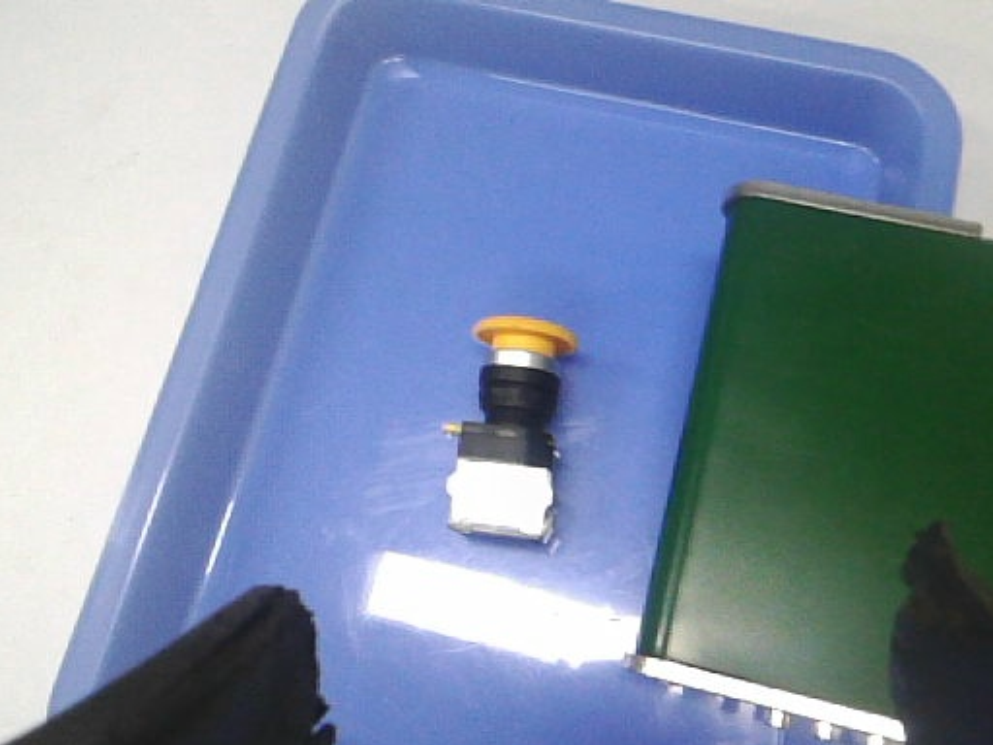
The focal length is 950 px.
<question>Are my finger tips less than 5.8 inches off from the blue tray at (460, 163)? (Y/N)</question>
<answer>N.</answer>
